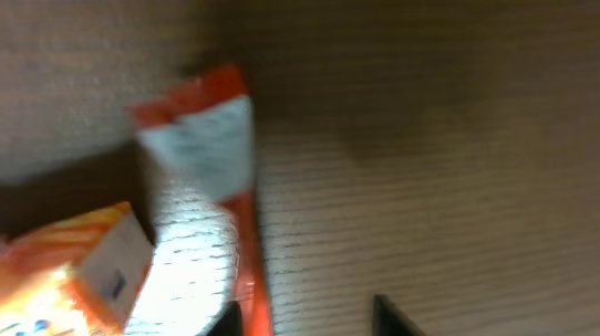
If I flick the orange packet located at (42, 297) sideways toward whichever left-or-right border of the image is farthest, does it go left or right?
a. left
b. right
b.
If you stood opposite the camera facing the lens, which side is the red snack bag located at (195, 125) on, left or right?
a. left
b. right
b.
